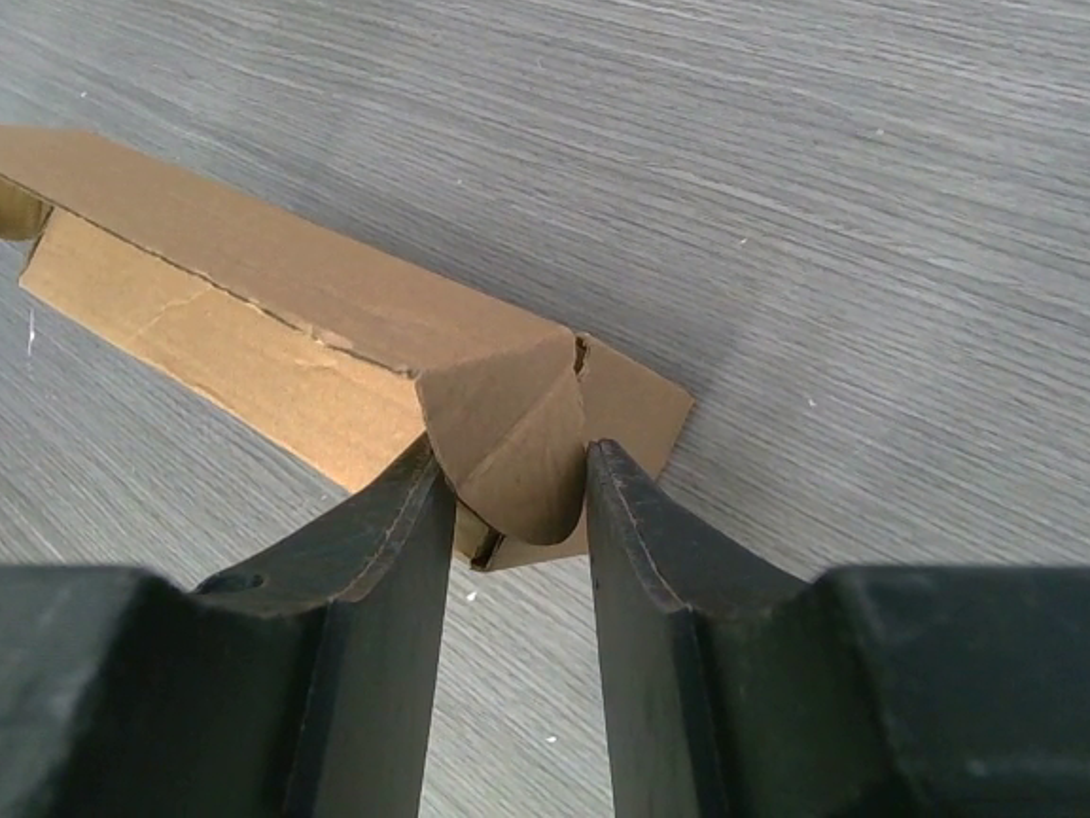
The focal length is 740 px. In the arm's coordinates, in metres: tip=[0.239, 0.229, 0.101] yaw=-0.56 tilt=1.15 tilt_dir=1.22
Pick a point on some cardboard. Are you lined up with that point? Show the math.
Cardboard: at (343, 349)
Spot straight below the gripper: (518, 452)
Error right in the picture ≈ -0.016 m
Error up in the picture ≈ 0.015 m
Picture right, in the arm's axes = (cos(yaw), sin(yaw)) = (cos(-0.56), sin(-0.56)) = (0.847, -0.531)
Picture up, in the arm's axes = (-sin(yaw), cos(yaw)) = (0.531, 0.847)
Move = error right * picture right + error up * picture up = -0.016 * (0.847, -0.531) + 0.015 * (0.531, 0.847) = (-0.006, 0.021) m
New position = tip + move = (0.239, 0.229) + (-0.006, 0.021) = (0.233, 0.250) m
Length of the move = sqrt((-0.006)^2 + 0.021^2) = 0.022 m
Lined up (within 0.02 m)? 0.022 >= 0.02, so no
